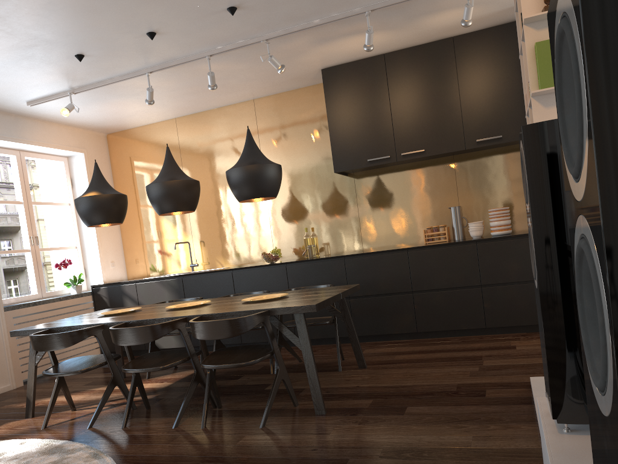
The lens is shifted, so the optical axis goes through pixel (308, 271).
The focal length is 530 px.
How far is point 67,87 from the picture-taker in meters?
5.02

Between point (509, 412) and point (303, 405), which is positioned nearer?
point (509, 412)

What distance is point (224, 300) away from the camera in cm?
433

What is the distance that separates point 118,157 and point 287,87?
2.50 metres

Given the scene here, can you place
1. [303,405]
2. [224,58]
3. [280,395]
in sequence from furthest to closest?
[224,58] → [280,395] → [303,405]

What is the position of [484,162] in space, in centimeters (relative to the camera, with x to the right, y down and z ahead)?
(178, -111, 542)

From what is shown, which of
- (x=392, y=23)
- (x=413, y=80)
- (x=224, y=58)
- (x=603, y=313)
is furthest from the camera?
(x=413, y=80)

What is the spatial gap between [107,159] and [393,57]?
3.89 metres

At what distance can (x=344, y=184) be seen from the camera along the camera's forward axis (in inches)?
234

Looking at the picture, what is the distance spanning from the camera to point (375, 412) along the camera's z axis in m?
3.17

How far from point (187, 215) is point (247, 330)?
12.5 ft

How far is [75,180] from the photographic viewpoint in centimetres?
658

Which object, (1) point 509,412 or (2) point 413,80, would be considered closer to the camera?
(1) point 509,412

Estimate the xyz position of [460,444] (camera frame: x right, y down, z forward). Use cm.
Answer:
(73, 83, 256)

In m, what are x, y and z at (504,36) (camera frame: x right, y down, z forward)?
(1.76, -2.13, 4.82)

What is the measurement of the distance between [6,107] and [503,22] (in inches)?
191

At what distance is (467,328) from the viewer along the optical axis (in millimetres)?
4948

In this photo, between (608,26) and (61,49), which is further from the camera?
(61,49)

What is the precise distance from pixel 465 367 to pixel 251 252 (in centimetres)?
323

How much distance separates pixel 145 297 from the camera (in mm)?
6120

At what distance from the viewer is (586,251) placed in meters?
0.62

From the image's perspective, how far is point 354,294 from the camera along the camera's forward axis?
5281 millimetres

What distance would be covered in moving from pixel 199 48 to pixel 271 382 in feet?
9.29
